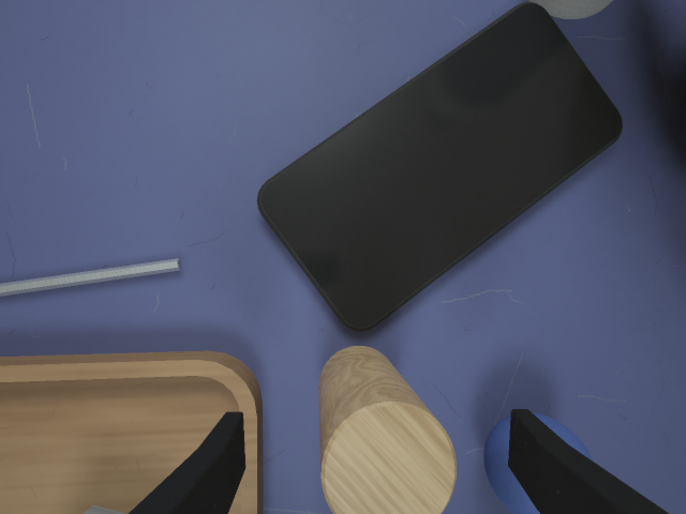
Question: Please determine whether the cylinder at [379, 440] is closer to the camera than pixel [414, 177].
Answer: yes

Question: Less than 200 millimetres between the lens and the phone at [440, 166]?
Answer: yes

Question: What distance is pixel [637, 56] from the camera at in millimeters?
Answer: approximately 174 millimetres

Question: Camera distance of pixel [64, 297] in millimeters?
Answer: approximately 150 millimetres

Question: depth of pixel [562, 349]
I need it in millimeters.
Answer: approximately 166 millimetres

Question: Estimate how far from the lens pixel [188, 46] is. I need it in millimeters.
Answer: approximately 157 millimetres

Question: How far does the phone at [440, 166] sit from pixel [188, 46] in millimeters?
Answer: approximately 123 millimetres

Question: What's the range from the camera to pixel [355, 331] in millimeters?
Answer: approximately 159 millimetres

